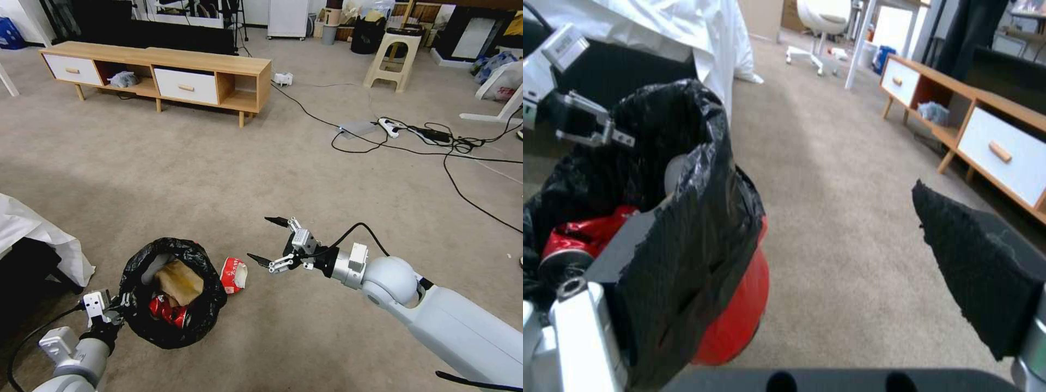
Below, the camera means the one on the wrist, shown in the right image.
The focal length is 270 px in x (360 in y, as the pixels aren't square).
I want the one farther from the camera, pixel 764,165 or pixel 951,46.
For pixel 764,165 versus pixel 951,46, the deeper object is pixel 951,46.
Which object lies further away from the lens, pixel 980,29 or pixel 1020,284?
Comparing pixel 1020,284 and pixel 980,29, the more distant object is pixel 980,29.
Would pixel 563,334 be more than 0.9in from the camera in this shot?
Yes.
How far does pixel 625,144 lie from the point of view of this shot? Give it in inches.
The camera sees pixel 625,144 at a depth of 14in.
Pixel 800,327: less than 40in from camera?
Yes.
